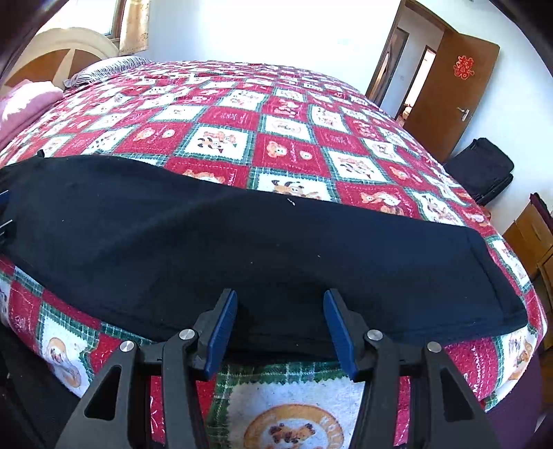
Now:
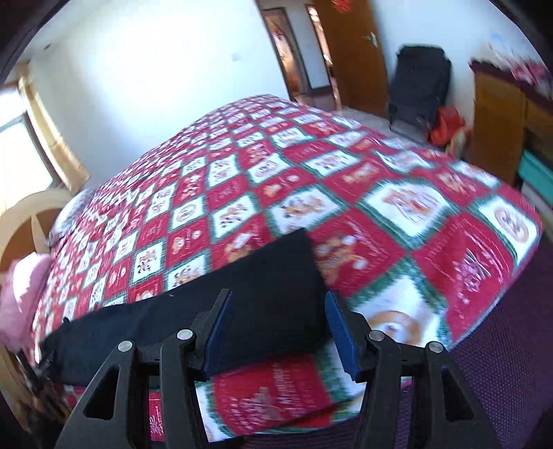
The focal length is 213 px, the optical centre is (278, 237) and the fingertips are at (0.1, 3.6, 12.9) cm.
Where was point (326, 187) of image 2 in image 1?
[453, 209]
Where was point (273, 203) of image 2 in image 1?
[408, 187]
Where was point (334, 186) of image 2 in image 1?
[459, 212]
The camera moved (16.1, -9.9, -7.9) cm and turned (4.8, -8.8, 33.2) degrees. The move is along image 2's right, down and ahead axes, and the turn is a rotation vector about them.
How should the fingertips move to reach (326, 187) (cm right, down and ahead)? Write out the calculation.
In image 1: (453, 209)
Lens distortion: too large to triangulate
Estimated depth ~ 28.4 cm
Right of the camera ~ 6.6 cm
Down from the camera ~ -6.9 cm
From the fingertips = (right, down, depth) - fingertips = (6.6, -6.9, 28.4) - (0.1, 3.6, 12.9) = (6.5, -10.5, 15.5) cm
Between the fingers? no
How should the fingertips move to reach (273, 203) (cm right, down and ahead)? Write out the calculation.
In image 1: (408, 187)
Lens distortion: too large to triangulate
Estimated depth ~ 31.2 cm
Right of the camera = (x - centre x) * depth / focal length = (273 - 278) * 31.2 / 213 = -0.7 cm
Down from the camera = (y - centre y) * depth / focal length = (203 - 237) * 31.2 / 213 = -5.0 cm
From the fingertips = (right, down, depth) - fingertips = (-0.7, -5.0, 31.2) - (0.1, 3.6, 12.9) = (-0.8, -8.6, 18.3) cm
Between the fingers? no
